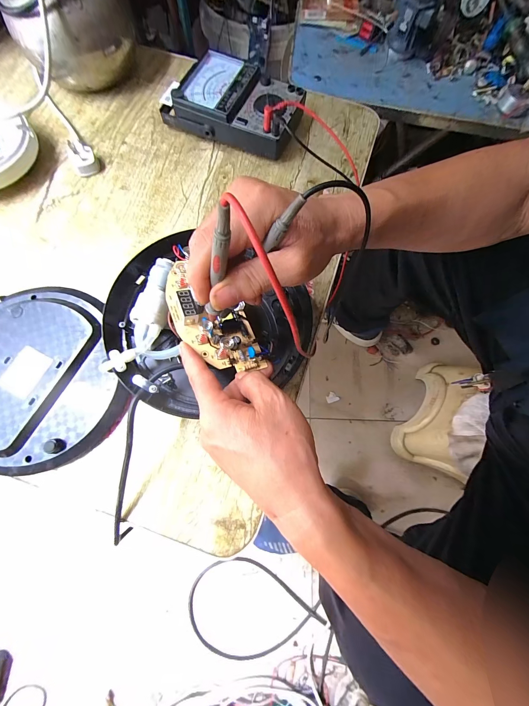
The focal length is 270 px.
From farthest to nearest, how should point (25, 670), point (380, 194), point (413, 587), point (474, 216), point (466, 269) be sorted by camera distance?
1. point (25, 670)
2. point (466, 269)
3. point (474, 216)
4. point (380, 194)
5. point (413, 587)

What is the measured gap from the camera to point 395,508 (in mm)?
737

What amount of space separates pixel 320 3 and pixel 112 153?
1.673 ft

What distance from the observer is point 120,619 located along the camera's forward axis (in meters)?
0.65

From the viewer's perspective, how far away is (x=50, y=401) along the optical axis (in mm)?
302

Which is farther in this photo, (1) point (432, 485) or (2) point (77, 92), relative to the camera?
(1) point (432, 485)

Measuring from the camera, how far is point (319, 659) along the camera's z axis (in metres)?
0.65

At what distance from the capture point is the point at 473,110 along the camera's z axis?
0.48m

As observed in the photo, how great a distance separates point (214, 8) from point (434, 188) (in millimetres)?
845

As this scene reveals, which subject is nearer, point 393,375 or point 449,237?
point 449,237

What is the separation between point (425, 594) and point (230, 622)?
71.9cm

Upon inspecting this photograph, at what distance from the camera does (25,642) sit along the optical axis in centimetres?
62.9

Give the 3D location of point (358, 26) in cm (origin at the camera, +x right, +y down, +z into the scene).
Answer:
(17.4, -59.9, 50.3)

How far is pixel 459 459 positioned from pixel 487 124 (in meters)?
0.62

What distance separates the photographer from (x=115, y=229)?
377mm

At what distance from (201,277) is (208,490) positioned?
23.1 centimetres

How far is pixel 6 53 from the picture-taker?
46.5 cm

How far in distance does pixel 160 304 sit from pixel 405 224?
0.25 m

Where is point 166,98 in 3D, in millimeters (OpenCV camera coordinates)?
(-146, -379, 407)

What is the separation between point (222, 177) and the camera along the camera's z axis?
1.323ft

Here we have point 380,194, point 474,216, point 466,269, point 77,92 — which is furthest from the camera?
point 77,92

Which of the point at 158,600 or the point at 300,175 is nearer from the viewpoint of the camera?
the point at 300,175

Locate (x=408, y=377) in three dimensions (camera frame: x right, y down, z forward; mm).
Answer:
(435, 74, 826)
